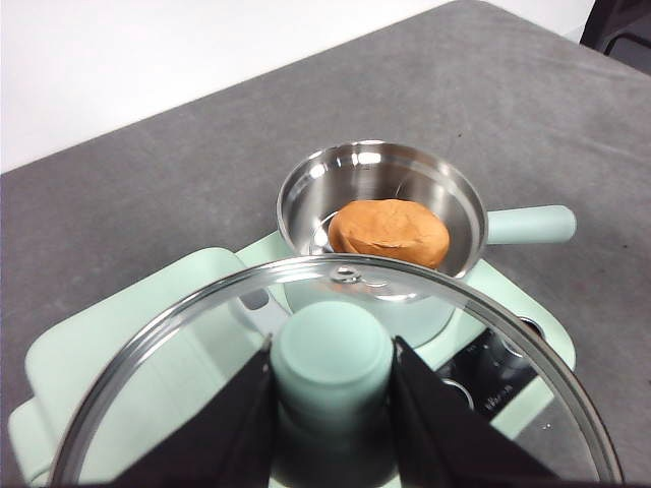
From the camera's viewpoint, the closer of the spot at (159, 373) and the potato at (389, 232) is the spot at (159, 373).
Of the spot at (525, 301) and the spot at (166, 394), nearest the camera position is the spot at (166, 394).
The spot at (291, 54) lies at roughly 28.8 inches from the camera.
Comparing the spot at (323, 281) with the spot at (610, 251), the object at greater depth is the spot at (610, 251).
